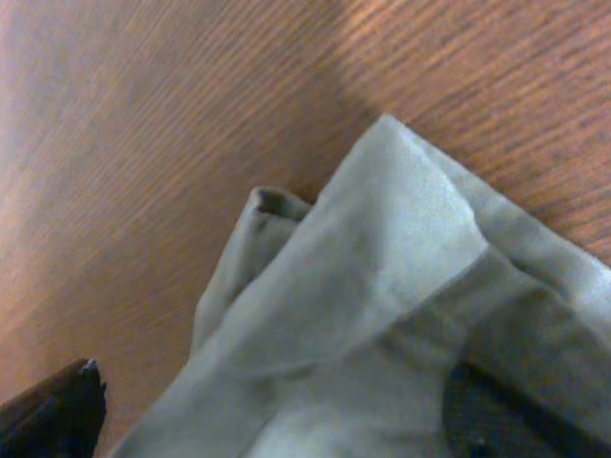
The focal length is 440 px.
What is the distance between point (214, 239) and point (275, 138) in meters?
0.043

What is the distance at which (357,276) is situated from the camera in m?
0.109

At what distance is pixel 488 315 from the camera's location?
0.098 meters

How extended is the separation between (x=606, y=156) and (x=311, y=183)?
0.068 metres

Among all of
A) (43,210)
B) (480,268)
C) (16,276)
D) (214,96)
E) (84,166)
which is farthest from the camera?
(16,276)

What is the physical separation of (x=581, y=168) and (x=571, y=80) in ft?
0.058

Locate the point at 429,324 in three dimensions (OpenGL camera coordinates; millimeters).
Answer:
(28, -22, -103)

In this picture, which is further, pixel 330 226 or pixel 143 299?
pixel 143 299

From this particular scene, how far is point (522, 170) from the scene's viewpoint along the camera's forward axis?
9.7 centimetres

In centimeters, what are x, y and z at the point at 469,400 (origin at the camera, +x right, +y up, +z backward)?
(3.1, -3.3, -8.6)

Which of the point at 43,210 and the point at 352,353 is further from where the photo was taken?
the point at 43,210

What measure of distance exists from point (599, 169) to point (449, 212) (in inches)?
1.14

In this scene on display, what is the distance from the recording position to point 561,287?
0.091m

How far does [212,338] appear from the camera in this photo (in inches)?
5.44

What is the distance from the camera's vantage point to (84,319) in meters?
0.206

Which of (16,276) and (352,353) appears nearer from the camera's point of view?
(352,353)

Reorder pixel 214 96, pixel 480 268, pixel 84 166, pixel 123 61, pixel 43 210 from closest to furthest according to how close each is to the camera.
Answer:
pixel 480 268 → pixel 214 96 → pixel 123 61 → pixel 84 166 → pixel 43 210

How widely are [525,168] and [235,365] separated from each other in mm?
92

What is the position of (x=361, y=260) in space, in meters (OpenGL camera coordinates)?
(0.013, -0.007, -0.107)

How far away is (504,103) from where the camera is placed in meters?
0.097

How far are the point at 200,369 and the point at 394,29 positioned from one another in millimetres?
113

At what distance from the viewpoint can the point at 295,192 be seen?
12.9 centimetres

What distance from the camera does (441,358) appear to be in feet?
0.340
